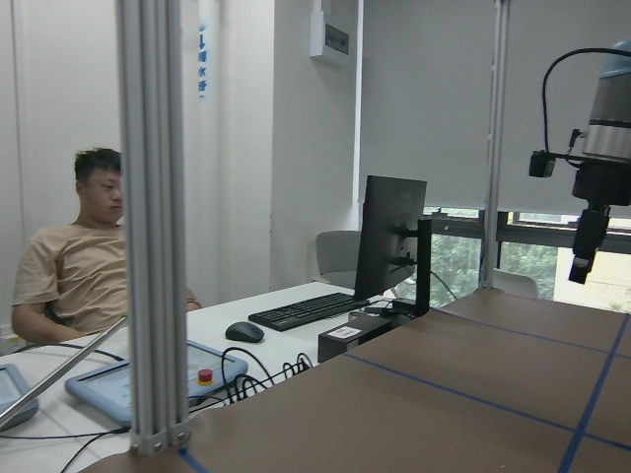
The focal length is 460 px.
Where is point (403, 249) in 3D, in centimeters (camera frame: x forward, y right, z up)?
(118.9, 22.9, -3.0)

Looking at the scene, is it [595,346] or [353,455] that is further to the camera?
[595,346]

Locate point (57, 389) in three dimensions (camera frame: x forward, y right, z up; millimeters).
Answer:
(864, -488, -287)

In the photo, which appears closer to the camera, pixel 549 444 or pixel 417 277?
pixel 549 444

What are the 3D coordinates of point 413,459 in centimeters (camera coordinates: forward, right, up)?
(56.6, 12.1, -27.4)

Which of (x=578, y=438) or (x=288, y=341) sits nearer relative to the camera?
(x=578, y=438)

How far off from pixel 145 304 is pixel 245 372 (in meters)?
0.44

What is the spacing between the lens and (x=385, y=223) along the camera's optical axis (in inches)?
43.11

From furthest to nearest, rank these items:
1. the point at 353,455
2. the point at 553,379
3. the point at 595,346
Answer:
the point at 595,346 > the point at 553,379 > the point at 353,455

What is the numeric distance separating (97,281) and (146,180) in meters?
1.16

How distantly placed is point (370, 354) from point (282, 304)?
58.4 cm

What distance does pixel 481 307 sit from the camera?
126.8 centimetres

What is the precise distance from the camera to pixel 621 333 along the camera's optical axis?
3.600 feet

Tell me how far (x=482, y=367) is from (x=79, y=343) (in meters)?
0.90

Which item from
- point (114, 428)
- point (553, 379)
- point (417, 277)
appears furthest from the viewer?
point (417, 277)

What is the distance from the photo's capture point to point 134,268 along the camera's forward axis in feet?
1.68

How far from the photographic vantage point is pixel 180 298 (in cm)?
55.1

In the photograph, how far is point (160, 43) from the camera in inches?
18.70

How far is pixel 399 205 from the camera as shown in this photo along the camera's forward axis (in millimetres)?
1152

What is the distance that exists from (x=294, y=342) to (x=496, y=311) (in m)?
0.55

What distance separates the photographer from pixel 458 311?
121.9 cm

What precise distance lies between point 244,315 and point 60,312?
2.089ft

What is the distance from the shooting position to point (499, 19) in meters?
1.39
